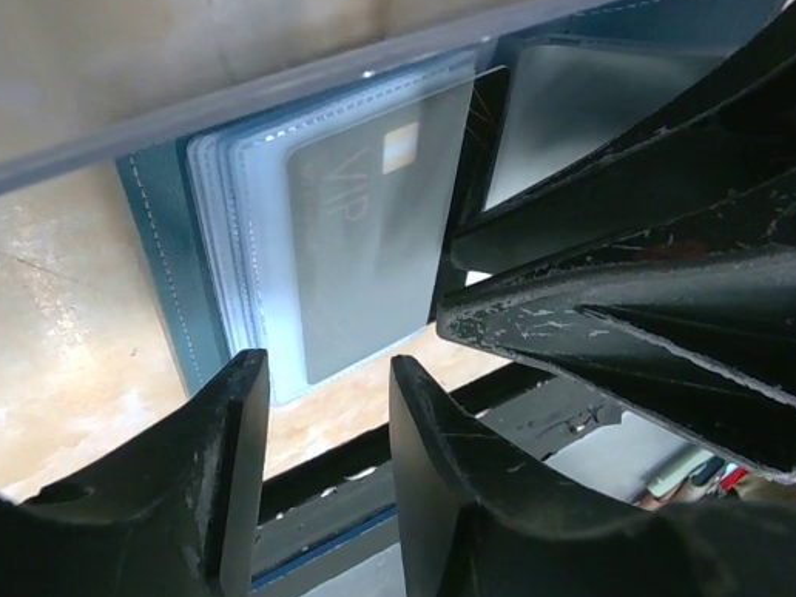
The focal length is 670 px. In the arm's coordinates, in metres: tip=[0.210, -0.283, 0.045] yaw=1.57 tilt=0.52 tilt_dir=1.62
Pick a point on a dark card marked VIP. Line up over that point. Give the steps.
Dark card marked VIP: at (371, 239)
Where the gripper would land: (284, 315)
Gap right in the image ≈ 0.023 m
Gap up in the image ≈ 0.015 m
Image right, in the arm's axes = (cos(yaw), sin(yaw)) = (cos(1.57), sin(1.57)) = (0.001, 1.000)
Image up, in the arm's axes = (-sin(yaw), cos(yaw)) = (-1.000, 0.001)
Move = gap right * image right + gap up * image up = 0.023 * (0.001, 1.000) + 0.015 * (-1.000, 0.001) = (-0.015, 0.023) m
New position = tip + move = (0.210, -0.283) + (-0.015, 0.023) = (0.195, -0.260) m
Distance to move = sqrt((-0.015)^2 + 0.023^2) = 0.027 m
Already lined up (within 0.02 m)? 0.027 >= 0.02, so no
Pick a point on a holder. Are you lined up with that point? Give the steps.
Holder: at (159, 246)
Where the gripper would land: (284, 315)
Gap right in the image ≈ -0.023 m
Gap up in the image ≈ 0.025 m
Image right, in the arm's axes = (cos(yaw), sin(yaw)) = (cos(1.57), sin(1.57)) = (0.001, 1.000)
Image up, in the arm's axes = (-sin(yaw), cos(yaw)) = (-1.000, 0.001)
Move = gap right * image right + gap up * image up = -0.023 * (0.001, 1.000) + 0.025 * (-1.000, 0.001) = (-0.025, -0.023) m
New position = tip + move = (0.210, -0.283) + (-0.025, -0.023) = (0.185, -0.306) m
Distance to move = sqrt((-0.025)^2 + (-0.023)^2) = 0.034 m
Lined up (within 0.02 m)? 0.034 >= 0.02, so no
